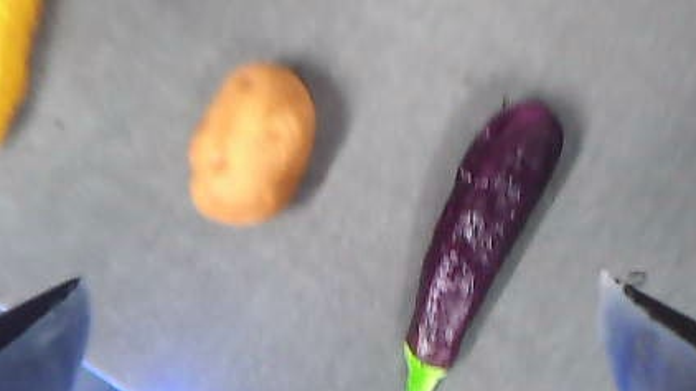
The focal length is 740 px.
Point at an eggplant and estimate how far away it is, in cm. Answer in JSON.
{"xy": [484, 226], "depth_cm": 37.4}
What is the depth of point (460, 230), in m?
0.377
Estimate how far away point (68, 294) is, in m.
0.118
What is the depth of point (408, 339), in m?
0.389
